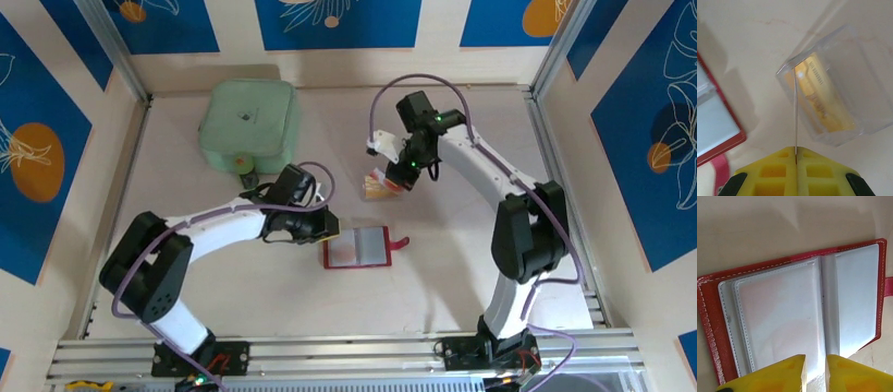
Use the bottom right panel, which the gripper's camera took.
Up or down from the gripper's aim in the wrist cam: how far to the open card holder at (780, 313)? Move 0.001m up.
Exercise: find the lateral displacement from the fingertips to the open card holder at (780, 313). It's 0.022m to the left.
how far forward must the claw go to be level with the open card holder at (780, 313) The open card holder at (780, 313) is 0.040m ahead.
